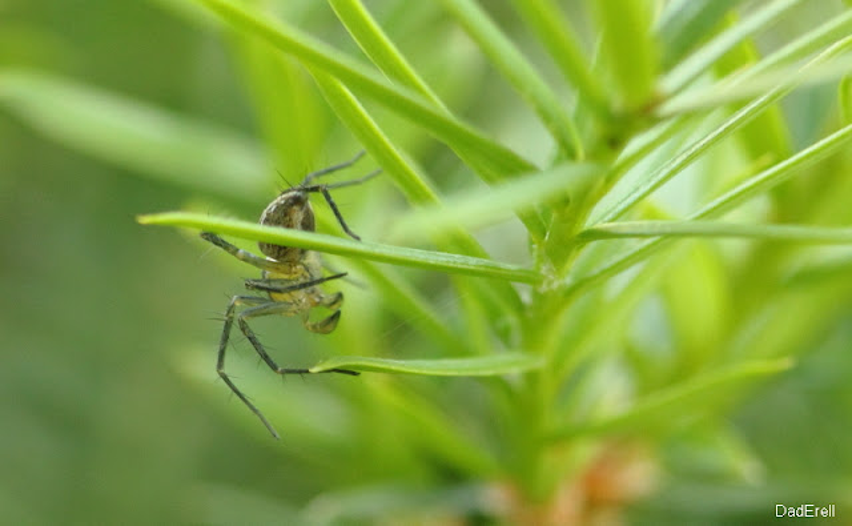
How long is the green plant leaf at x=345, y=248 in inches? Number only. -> 0.7
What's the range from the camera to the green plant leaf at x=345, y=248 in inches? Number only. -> 2.0
